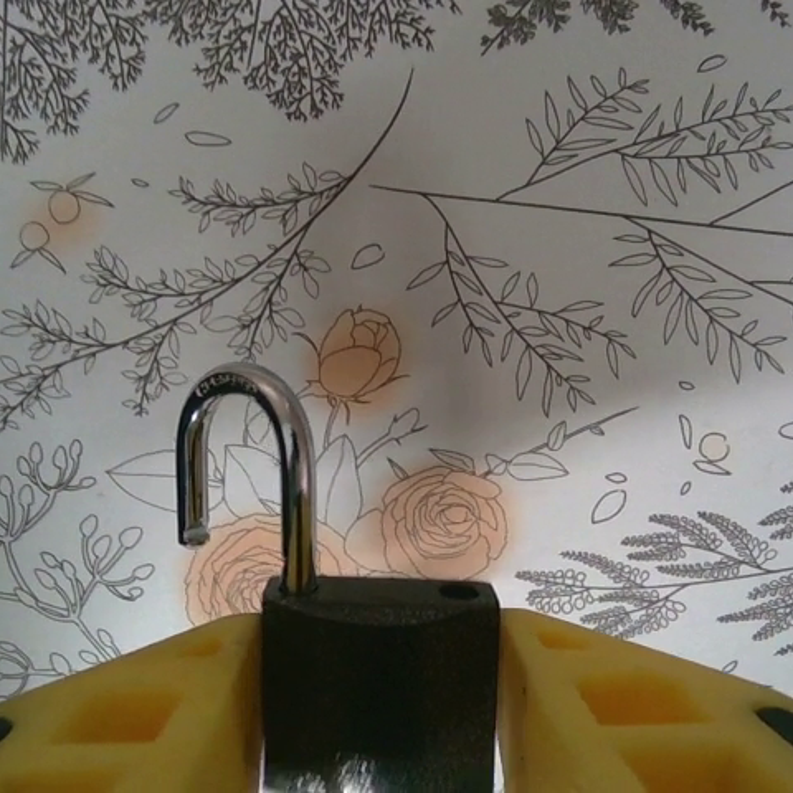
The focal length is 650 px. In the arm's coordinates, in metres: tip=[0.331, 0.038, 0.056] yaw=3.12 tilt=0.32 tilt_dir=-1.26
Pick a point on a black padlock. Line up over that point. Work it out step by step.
Black padlock: pixel (380, 669)
Going straight down, the gripper lands at: (379, 641)
Offset right in the image ≈ 0.001 m
Offset up in the image ≈ 0.003 m
Image right, in the arm's axes = (cos(yaw), sin(yaw)) = (cos(3.12), sin(3.12)) = (-1.000, 0.022)
Image up, in the arm's axes = (-sin(yaw), cos(yaw)) = (-0.022, -1.000)
Move = offset right * image right + offset up * image up = 0.001 * (-1.000, 0.022) + 0.003 * (-0.022, -1.000) = (-0.001, -0.003) m
New position = tip + move = (0.331, 0.038) + (-0.001, -0.003) = (0.330, 0.035) m
Distance to move = sqrt((-0.001)^2 + (-0.003)^2) = 0.003 m
Lined up before moving (within 0.02 m)? 0.003 < 0.02, so yes
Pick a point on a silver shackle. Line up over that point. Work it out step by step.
Silver shackle: pixel (299, 479)
Going straight down, the gripper lands at: (379, 641)
Offset right in the image ≈ -0.012 m
Offset up in the image ≈ 0.024 m
Image right, in the arm's axes = (cos(yaw), sin(yaw)) = (cos(3.12), sin(3.12)) = (-1.000, 0.022)
Image up, in the arm's axes = (-sin(yaw), cos(yaw)) = (-0.022, -1.000)
Move = offset right * image right + offset up * image up = -0.012 * (-1.000, 0.022) + 0.024 * (-0.022, -1.000) = (0.011, -0.024) m
New position = tip + move = (0.331, 0.038) + (0.011, -0.024) = (0.342, 0.014) m
Distance to move = sqrt(0.011^2 + (-0.024)^2) = 0.026 m
Lined up before moving (within 0.02 m)? 0.026 >= 0.02, so no
